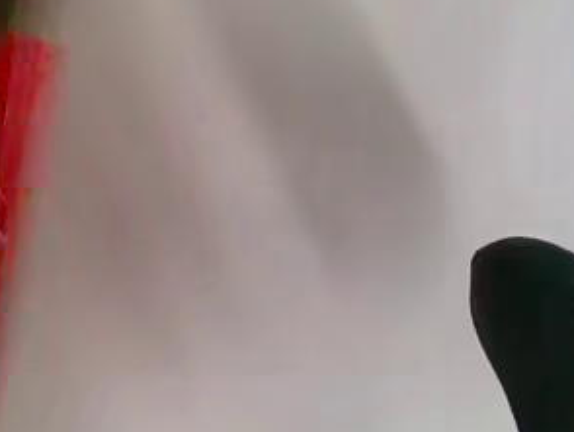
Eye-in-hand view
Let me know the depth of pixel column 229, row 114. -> Relative to the camera, pixel column 229, row 114 sits at a depth of 5.5 inches.
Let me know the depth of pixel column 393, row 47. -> Relative to the camera, pixel column 393, row 47 sits at a depth of 5.8 inches.
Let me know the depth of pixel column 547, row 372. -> Relative to the camera, pixel column 547, row 372 sits at a depth of 3.4 inches.
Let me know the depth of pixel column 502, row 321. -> Relative to the camera, pixel column 502, row 321 sits at a depth of 3.9 inches.
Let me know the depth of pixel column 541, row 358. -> Relative to the camera, pixel column 541, row 358 sits at a depth of 3.5 inches.
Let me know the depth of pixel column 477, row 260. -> Relative to the camera, pixel column 477, row 260 sits at a depth of 4.2 inches.
